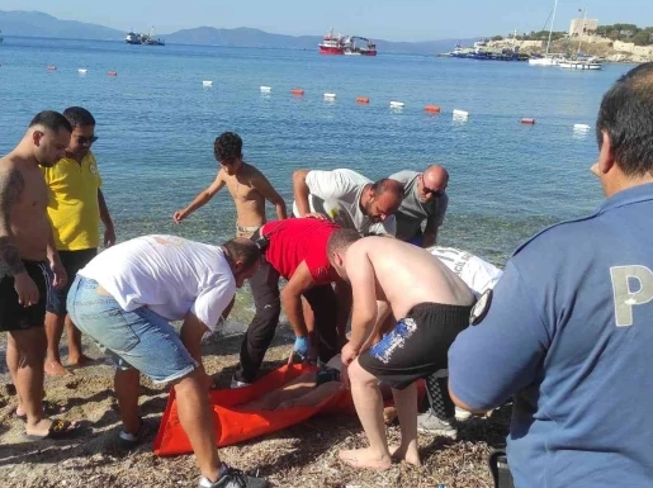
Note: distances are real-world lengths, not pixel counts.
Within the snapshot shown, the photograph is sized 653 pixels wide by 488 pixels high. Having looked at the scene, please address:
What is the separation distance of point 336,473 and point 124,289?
5.26 ft

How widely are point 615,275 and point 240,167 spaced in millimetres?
5086

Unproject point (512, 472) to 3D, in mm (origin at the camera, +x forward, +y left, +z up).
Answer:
(1777, -508, -624)

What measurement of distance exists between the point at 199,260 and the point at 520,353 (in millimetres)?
2328

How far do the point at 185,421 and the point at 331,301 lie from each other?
2202mm

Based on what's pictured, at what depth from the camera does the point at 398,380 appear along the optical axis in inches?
136

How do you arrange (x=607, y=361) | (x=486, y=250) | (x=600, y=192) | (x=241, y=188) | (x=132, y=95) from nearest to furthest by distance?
(x=607, y=361) < (x=241, y=188) < (x=486, y=250) < (x=600, y=192) < (x=132, y=95)

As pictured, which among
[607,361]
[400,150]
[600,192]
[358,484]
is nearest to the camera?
[607,361]

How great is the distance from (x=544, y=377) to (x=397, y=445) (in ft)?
8.96

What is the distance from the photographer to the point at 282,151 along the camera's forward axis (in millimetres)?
21247

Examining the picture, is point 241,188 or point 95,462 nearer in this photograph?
point 95,462

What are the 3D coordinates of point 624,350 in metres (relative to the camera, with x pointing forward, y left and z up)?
(1.43, -0.65, -0.23)

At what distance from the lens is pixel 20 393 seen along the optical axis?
4157 millimetres

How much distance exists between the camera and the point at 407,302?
3.48 metres

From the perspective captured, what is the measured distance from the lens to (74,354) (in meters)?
5.71

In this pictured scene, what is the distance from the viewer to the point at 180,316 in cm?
357

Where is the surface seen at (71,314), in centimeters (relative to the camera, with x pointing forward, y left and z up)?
(348, 138, -38)

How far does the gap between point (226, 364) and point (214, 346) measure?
664 mm

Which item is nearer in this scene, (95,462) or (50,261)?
(95,462)

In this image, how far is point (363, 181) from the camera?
585cm

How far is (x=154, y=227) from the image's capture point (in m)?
11.3

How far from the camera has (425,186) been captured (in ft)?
19.3

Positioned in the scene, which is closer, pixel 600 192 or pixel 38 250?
pixel 38 250
